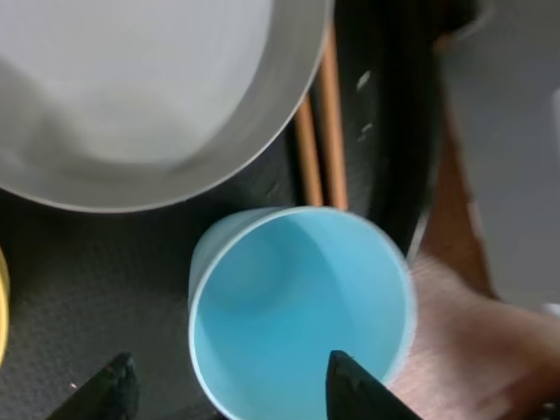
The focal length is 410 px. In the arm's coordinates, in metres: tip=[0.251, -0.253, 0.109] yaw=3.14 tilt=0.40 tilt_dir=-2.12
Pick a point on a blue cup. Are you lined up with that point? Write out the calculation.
Blue cup: at (300, 284)
Where the gripper would land: (184, 269)
Offset right in the picture: about 0.053 m
Offset up in the picture: about -0.005 m
Picture right, in the arm's axes = (cos(yaw), sin(yaw)) = (cos(3.14), sin(3.14)) = (-1.000, 0.002)
Picture up, in the arm's axes = (-sin(yaw), cos(yaw)) = (-0.002, -1.000)
Move = offset right * picture right + offset up * picture up = 0.053 * (-1.000, 0.002) + (-0.005) * (-0.002, -1.000) = (-0.053, 0.005) m
Target = tip + move = (0.251, -0.253) + (-0.053, 0.005) = (0.198, -0.248) m
Distance to move = sqrt((-0.053)^2 + 0.005^2) = 0.053 m
Lined up (within 0.02 m)? 0.053 >= 0.02, so no
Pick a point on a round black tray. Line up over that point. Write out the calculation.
Round black tray: at (98, 265)
Where the gripper would land: (184, 269)
Offset right in the picture: about -0.041 m
Offset up in the picture: about 0.003 m
Picture right, in the arm's axes = (cos(yaw), sin(yaw)) = (cos(3.14), sin(3.14)) = (-1.000, 0.002)
Picture up, in the arm's axes = (-sin(yaw), cos(yaw)) = (-0.002, -1.000)
Move = offset right * picture right + offset up * picture up = -0.041 * (-1.000, 0.002) + 0.003 * (-0.002, -1.000) = (0.041, -0.003) m
Target = tip + move = (0.251, -0.253) + (0.041, -0.003) = (0.292, -0.256) m
Distance to move = sqrt(0.041^2 + (-0.003)^2) = 0.041 m
Lined up before moving (within 0.02 m)? 0.041 >= 0.02, so no
